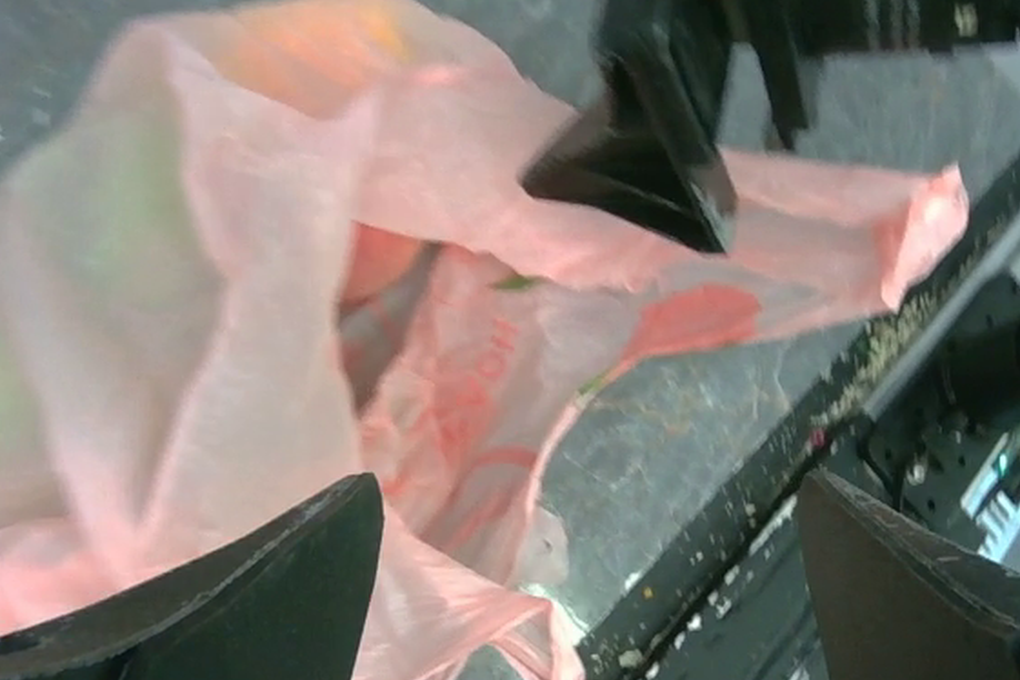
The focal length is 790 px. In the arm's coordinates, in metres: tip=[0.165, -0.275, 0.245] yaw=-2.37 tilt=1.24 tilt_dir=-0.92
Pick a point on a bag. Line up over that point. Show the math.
Bag: at (199, 337)
Spot straight below the gripper: (446, 576)
Offset right in the image ≈ -0.089 m
Offset up in the image ≈ 0.065 m
Image right, in the arm's axes = (cos(yaw), sin(yaw)) = (cos(-2.37), sin(-2.37)) = (-0.717, -0.697)
Image up, in the arm's axes = (-sin(yaw), cos(yaw)) = (0.697, -0.717)
Move = offset right * image right + offset up * image up = -0.089 * (-0.717, -0.697) + 0.065 * (0.697, -0.717) = (0.109, 0.015) m
Goal = tip + move = (0.165, -0.275) + (0.109, 0.015) = (0.274, -0.260) m
Length of the move = sqrt(0.109^2 + 0.015^2) = 0.110 m
Lined up before the move (within 0.02 m)? 0.110 >= 0.02, so no
